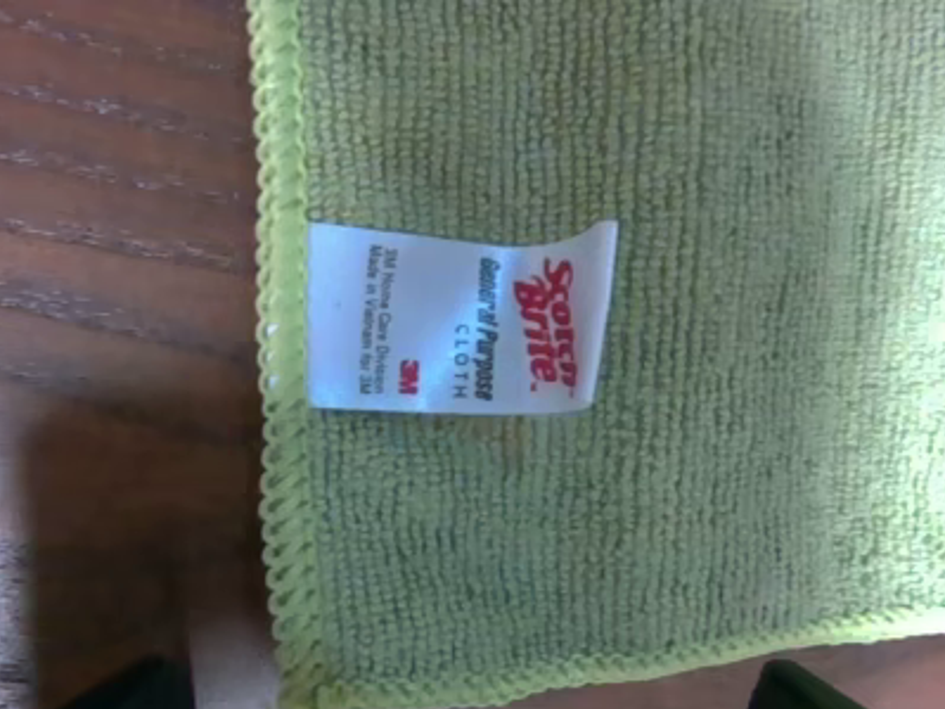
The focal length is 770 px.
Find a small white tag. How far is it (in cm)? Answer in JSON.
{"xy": [458, 323], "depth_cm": 9.1}
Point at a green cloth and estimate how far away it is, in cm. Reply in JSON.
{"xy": [889, 449], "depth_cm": 10.8}
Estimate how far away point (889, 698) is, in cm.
12.2
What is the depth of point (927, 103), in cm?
10.3
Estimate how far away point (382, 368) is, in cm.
8.9
